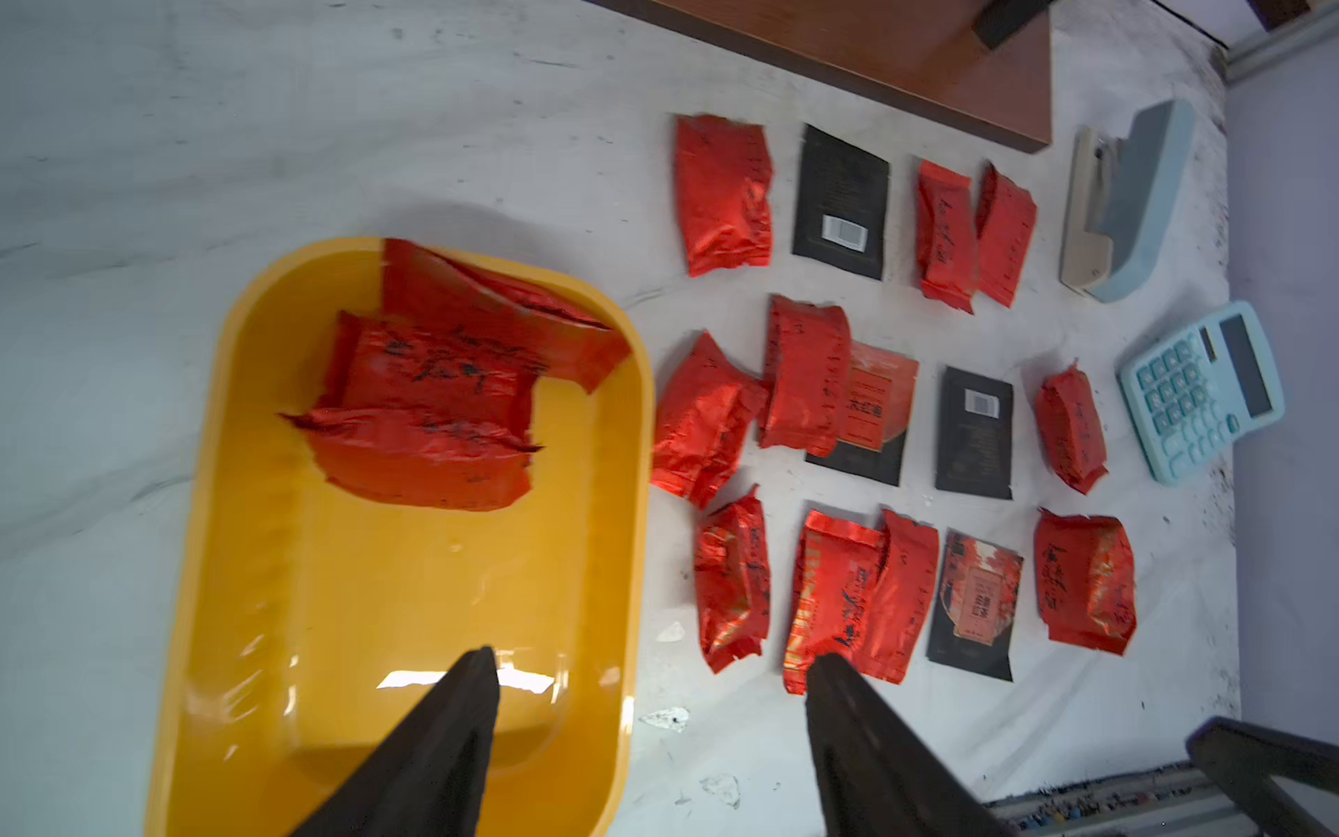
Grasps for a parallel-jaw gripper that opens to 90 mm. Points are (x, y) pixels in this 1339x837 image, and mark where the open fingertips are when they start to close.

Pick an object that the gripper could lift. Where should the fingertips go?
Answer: [[674, 606], [776, 560]]

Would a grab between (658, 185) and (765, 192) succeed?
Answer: Yes

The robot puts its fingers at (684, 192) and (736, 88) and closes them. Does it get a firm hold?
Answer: No

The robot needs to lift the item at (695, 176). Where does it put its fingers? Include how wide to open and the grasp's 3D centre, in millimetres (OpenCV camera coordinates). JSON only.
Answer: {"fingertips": [[663, 256], [778, 236]], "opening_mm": 84, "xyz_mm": [41, -99, 299]}

